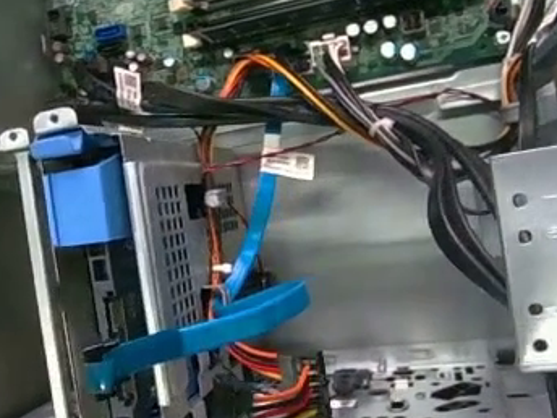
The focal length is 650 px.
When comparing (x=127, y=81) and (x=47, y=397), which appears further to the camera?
(x=47, y=397)

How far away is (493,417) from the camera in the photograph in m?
0.266

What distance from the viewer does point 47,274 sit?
0.226 metres

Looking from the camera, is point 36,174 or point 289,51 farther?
point 289,51

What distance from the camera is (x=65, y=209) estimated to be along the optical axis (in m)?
0.218

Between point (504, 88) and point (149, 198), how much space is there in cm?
17.3

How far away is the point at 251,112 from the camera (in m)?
0.289

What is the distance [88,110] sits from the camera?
0.307 metres

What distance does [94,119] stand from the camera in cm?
31.0

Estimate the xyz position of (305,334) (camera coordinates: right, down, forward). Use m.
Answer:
(0.014, 0.071, 0.367)

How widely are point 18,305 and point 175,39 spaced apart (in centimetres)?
16.6

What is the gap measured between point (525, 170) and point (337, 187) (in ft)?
0.589

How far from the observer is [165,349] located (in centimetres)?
16.3

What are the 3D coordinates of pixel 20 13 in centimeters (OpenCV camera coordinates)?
(-14.0, -10.6, 33.5)

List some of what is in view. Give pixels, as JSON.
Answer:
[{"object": "blue ribbon cable", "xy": [225, 318]}]

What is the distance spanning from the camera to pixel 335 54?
0.999 ft

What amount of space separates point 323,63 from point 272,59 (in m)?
0.024
